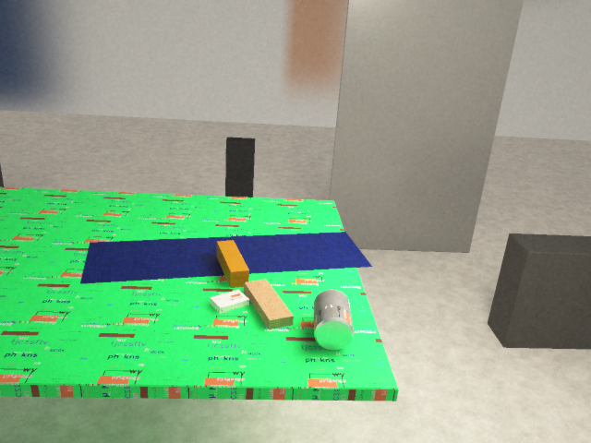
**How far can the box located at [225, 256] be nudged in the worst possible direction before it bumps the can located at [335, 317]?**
0.183 m

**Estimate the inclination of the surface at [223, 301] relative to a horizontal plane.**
1°

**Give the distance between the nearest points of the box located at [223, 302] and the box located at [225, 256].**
0.030 m

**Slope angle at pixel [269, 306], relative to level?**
0°

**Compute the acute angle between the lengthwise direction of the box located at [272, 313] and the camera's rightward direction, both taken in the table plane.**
67°

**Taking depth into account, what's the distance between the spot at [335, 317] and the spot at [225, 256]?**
0.368 m

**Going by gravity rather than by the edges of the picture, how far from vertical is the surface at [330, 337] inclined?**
0°

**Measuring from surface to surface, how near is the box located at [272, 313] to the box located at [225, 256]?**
0.016 m

